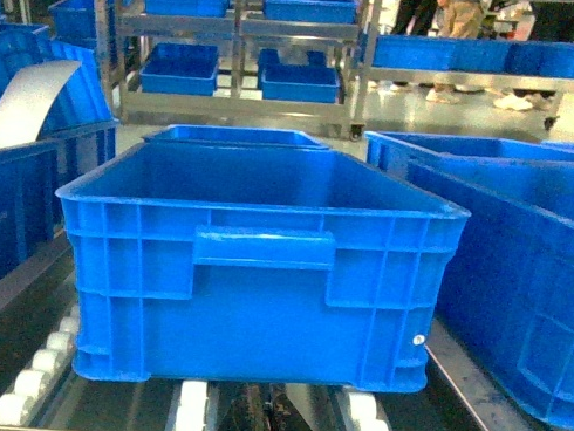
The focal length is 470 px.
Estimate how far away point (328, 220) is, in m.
0.350
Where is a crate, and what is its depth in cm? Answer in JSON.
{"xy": [233, 262], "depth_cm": 34.7}
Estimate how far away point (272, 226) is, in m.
0.353
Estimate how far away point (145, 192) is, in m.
0.723
